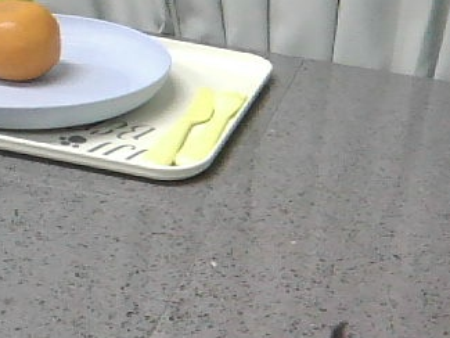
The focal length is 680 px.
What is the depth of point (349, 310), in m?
0.39
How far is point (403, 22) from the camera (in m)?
0.72
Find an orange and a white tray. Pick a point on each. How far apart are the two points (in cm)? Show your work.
Orange: at (13, 35), depth ≈ 54.5 cm
White tray: at (114, 144), depth ≈ 51.9 cm
Difference in the image plane ≈ 12.4 cm
Depth difference = 54.5 - 51.9 = 2.6 cm
Distance = √(difference in the image plane² + depth difference²) = √(12.4² + 2.6²) = 12.7 cm
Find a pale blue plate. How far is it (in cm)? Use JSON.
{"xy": [111, 68], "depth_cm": 64.0}
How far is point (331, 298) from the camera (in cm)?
39.7
